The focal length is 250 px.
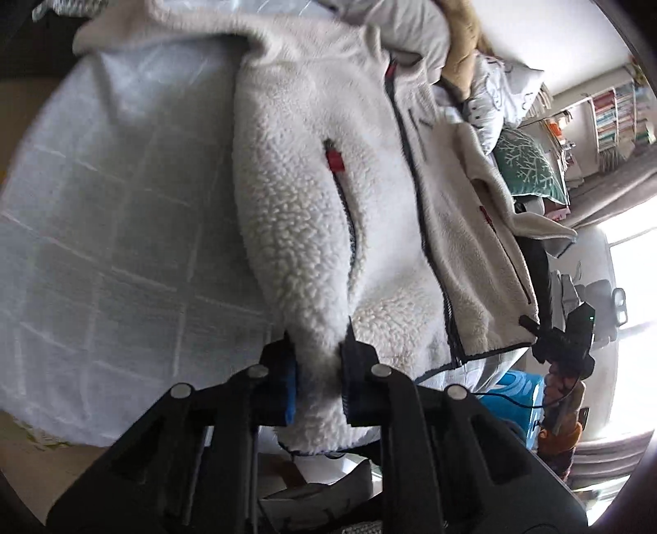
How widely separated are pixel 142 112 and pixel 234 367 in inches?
9.51

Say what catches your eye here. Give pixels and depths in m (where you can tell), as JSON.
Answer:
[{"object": "pale checked sheet", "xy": [106, 230], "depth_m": 0.141}, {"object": "bookshelf", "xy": [616, 115]}, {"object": "white fleece jacket", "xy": [300, 193]}]

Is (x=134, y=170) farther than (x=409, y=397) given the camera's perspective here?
Yes

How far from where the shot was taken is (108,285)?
13.5 centimetres

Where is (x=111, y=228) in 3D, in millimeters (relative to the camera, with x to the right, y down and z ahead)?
(-156, -27, 143)

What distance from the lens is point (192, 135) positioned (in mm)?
187

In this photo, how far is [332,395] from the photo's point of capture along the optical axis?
3.81 inches

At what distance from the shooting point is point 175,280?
16.3 centimetres

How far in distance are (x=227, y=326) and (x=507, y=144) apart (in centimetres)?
110.3

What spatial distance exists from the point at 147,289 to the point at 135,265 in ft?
0.07

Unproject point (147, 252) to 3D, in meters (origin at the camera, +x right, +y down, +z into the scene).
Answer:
(-0.124, -0.009, 0.156)

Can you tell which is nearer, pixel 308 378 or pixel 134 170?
pixel 308 378

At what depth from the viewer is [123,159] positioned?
0.499 feet

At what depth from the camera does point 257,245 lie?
0.387ft

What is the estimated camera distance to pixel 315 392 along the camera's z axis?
9.6cm

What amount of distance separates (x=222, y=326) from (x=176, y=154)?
0.15 metres

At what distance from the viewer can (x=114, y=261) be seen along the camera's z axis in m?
0.14

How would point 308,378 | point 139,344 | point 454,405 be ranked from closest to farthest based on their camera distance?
point 454,405, point 308,378, point 139,344
